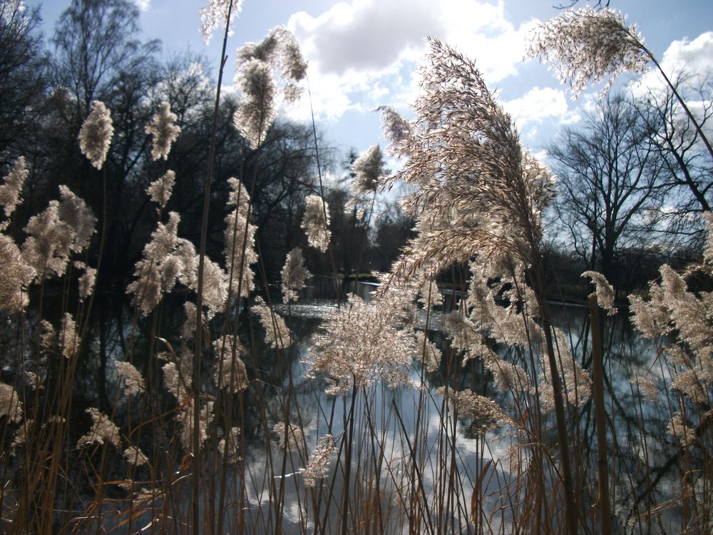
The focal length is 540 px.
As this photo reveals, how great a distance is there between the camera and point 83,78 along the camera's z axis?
1709 centimetres

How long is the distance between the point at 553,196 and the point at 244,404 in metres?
5.15

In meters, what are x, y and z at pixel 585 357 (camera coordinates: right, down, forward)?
(3.15, 1.24, 7.40)

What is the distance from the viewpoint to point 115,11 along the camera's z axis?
57.3 feet

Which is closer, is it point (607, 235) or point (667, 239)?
point (667, 239)

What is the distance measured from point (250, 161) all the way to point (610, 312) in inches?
697

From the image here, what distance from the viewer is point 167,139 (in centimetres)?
297

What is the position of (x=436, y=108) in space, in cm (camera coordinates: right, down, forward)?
(20, -39, 131)

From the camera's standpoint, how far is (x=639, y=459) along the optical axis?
4.37 m

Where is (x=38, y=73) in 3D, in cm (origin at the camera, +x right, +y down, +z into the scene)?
(-805, -490, 1360)

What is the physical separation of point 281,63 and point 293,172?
14.3m

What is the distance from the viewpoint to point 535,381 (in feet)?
6.17

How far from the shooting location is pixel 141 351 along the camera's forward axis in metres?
8.08

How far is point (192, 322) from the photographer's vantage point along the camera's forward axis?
3066mm

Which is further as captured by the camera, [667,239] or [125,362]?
[667,239]

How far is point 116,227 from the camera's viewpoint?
1819 centimetres

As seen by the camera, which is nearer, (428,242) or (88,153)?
(428,242)

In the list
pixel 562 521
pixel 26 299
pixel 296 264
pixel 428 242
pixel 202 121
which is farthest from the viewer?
pixel 202 121

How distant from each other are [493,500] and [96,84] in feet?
61.0

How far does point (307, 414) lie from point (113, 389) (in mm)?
2458

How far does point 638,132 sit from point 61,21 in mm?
18691

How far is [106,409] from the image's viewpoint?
5305 millimetres

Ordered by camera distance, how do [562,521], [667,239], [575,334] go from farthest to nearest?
[667,239]
[575,334]
[562,521]
